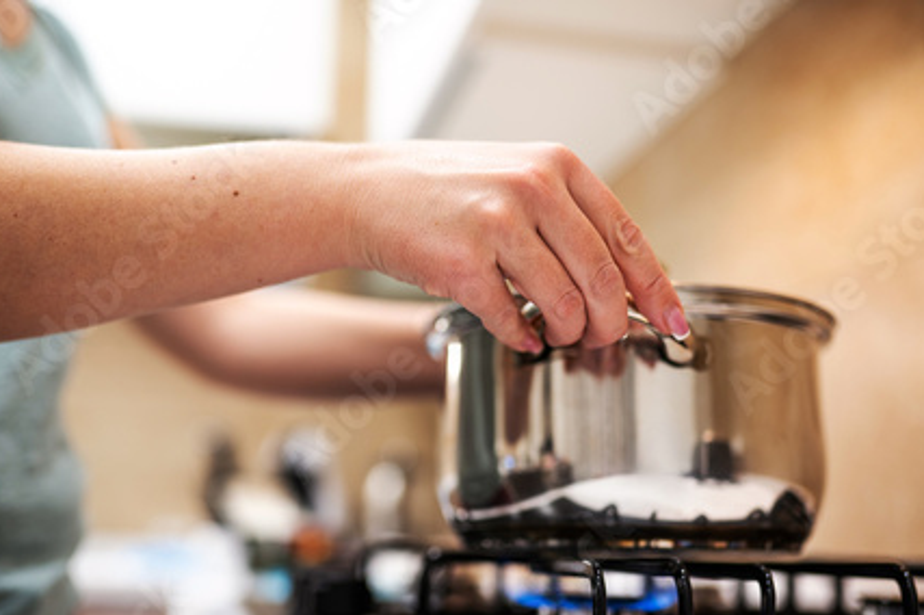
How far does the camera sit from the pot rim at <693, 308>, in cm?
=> 75.8
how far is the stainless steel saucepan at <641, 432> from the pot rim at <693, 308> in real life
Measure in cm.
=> 7.1
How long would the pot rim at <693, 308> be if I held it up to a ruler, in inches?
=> 8.1
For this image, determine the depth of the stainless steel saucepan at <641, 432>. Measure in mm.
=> 745
